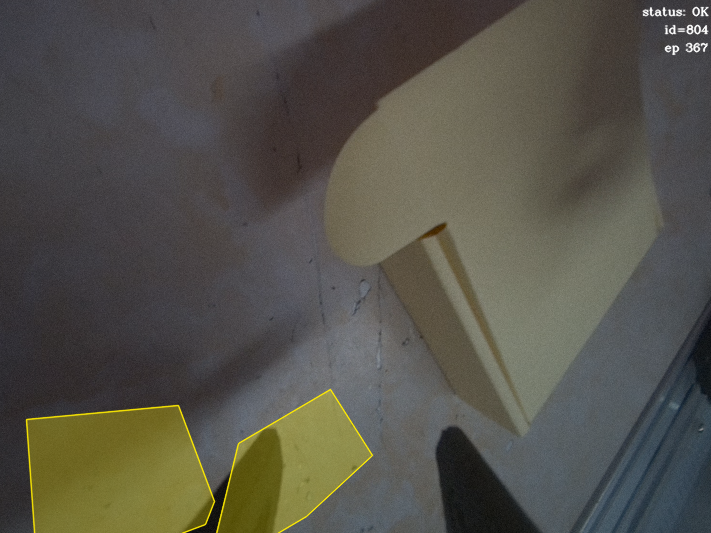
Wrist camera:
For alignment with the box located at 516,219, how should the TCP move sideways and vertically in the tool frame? right 0.060 metres; up 0.047 metres
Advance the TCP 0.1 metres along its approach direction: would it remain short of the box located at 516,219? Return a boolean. false
